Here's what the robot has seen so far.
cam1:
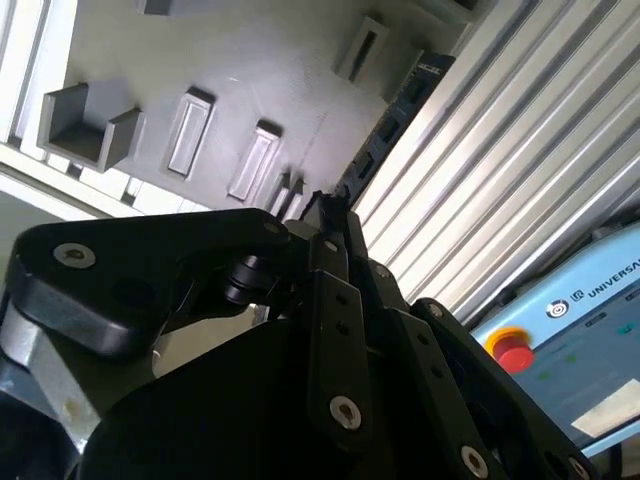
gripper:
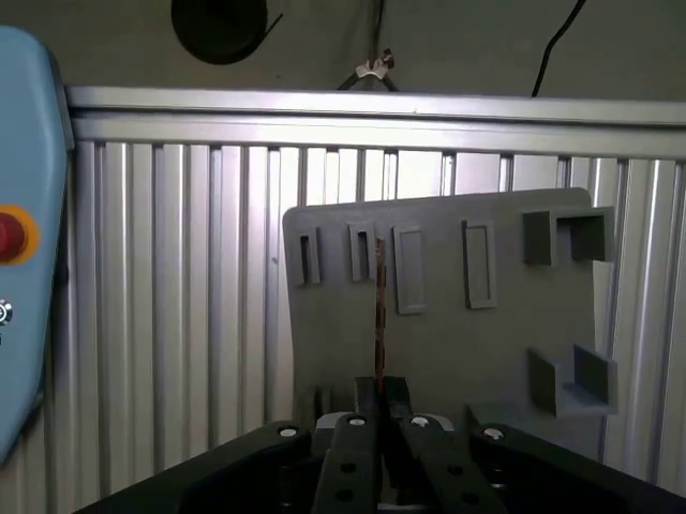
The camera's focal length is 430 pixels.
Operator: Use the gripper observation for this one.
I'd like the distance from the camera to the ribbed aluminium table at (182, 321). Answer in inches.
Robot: 11.6
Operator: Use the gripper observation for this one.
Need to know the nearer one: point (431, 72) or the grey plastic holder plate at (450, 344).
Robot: grey plastic holder plate at (450, 344)
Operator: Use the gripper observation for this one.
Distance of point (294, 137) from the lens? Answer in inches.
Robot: 11.2
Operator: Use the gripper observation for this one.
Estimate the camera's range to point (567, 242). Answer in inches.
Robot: 11.1
